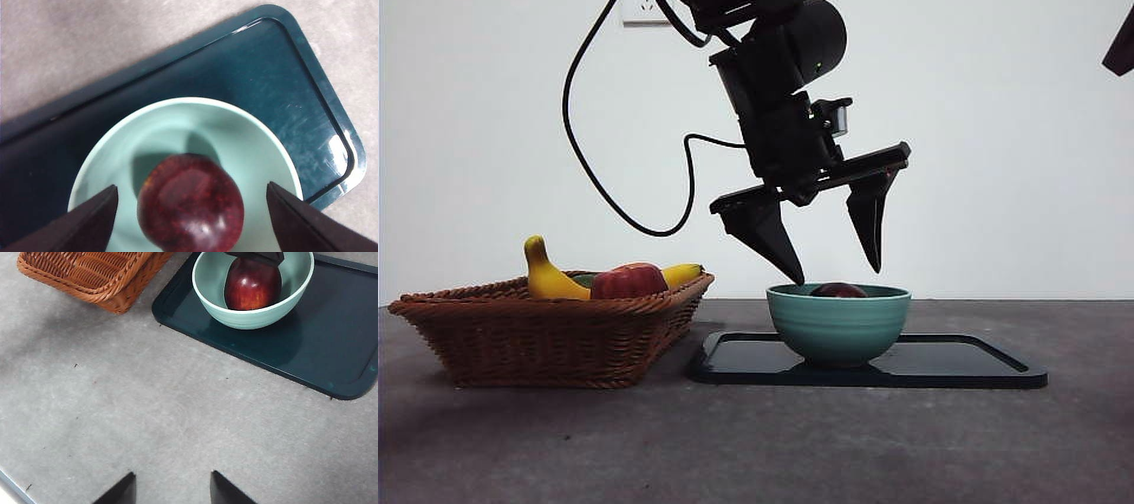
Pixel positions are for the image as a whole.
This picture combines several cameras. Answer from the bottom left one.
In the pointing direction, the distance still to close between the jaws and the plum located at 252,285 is 0.221 m.
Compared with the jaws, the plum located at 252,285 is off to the right.
